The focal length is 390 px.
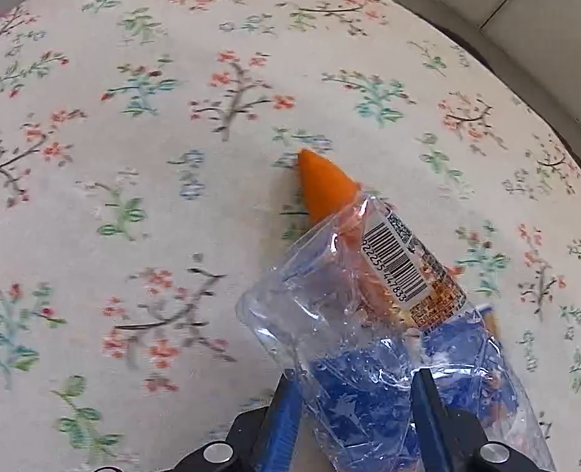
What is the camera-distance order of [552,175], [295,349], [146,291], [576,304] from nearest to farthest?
[295,349] → [146,291] → [576,304] → [552,175]

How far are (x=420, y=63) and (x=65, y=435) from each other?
0.926 feet

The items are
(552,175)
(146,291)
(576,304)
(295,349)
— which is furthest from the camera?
(552,175)

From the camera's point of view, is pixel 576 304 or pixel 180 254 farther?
pixel 576 304

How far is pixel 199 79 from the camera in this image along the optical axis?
18.6 cm

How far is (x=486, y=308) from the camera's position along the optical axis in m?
0.18

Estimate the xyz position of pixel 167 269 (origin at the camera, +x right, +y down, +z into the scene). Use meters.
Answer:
(-0.051, 0.012, 0.154)

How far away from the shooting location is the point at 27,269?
13.9cm

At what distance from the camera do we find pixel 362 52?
0.22 metres

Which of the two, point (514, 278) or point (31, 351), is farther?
point (514, 278)

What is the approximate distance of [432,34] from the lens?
249 mm

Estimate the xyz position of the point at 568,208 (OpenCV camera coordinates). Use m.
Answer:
(0.203, -0.028, 0.233)

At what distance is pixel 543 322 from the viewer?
187 mm

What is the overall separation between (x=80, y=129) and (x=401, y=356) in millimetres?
178

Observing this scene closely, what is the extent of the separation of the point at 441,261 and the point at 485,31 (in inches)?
28.54

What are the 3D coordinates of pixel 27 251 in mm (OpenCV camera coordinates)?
(-117, 2, 141)

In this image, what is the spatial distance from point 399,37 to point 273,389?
23.5cm

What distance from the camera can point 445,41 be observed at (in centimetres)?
25.1

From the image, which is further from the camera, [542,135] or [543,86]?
[543,86]

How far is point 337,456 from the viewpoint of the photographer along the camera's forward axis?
119 mm

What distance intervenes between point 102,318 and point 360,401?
0.343 feet

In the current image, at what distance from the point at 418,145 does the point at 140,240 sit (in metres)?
0.15

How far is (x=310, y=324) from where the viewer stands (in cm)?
11.8
